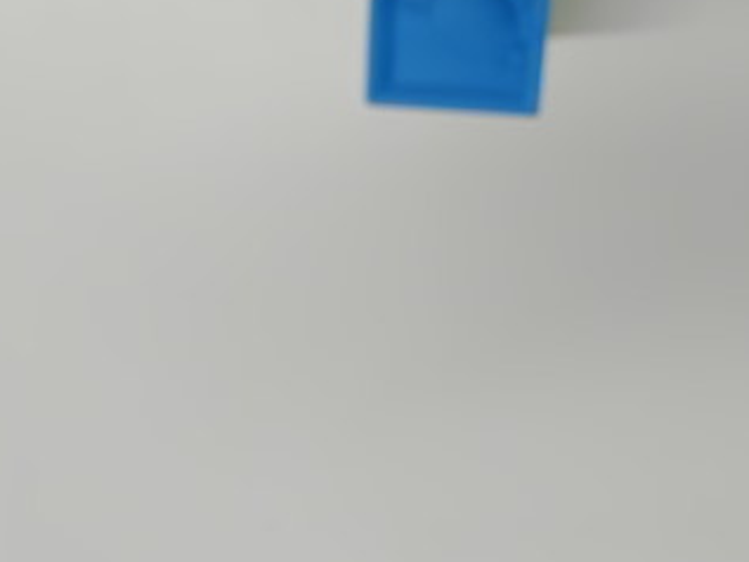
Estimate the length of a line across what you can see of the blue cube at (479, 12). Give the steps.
True size ~ 5.3 cm
Edges: (373, 6), (547, 16)
Size in the image = sqrt((547 - 373)**2 + (16 - 6)**2) = 174 px
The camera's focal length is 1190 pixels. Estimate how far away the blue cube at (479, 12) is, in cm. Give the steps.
Distance = focal length * true size / size in the image = 1190 * 5.3 / 174 = 36.2 cm
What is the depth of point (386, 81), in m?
0.366
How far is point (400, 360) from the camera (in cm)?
50.9
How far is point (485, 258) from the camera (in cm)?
49.5
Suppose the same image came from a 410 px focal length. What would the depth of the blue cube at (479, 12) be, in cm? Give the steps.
Distance = focal length * true size / size in the image = 410 * 5.3 / 174 = 12.5 cm
